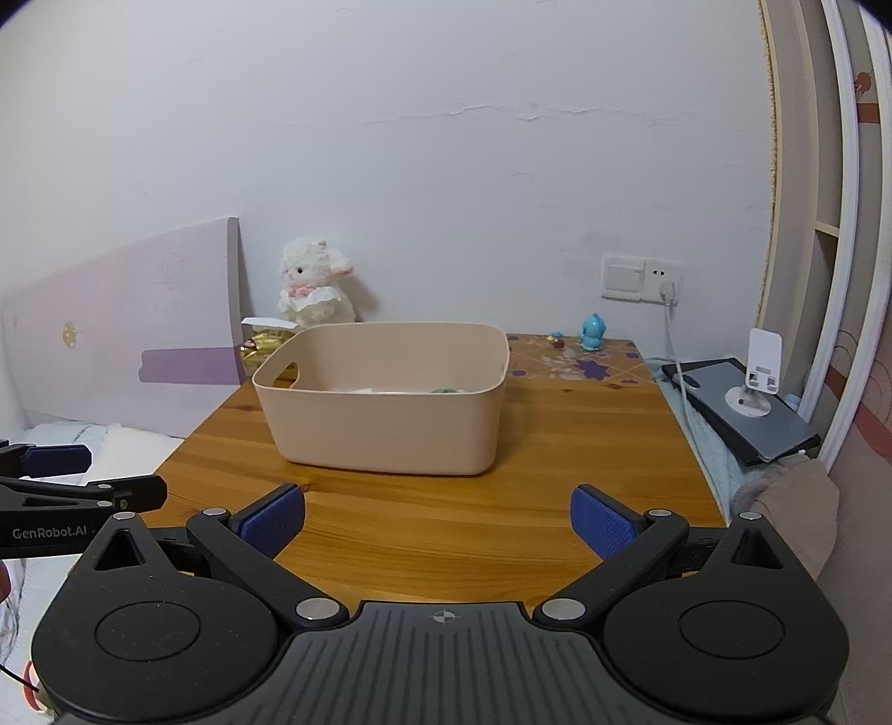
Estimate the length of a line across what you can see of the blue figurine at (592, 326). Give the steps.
Actual size ≈ 7.4 cm
Edge pixels: (587, 351), (596, 313)
Apparent size = √((596 - 587)² + (351 - 313)²) = 39 px
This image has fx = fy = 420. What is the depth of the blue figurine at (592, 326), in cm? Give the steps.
Distance from the camera = focal length · actual size / apparent size = 420 · 7.4 / 39 = 79.7 cm
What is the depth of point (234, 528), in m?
0.087
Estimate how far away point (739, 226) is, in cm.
65.2
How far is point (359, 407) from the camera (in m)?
0.414
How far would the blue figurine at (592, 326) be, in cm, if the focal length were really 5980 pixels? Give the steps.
Distance from the camera = focal length · actual size / apparent size = 5980 · 7.4 / 39 = 1134.7 cm
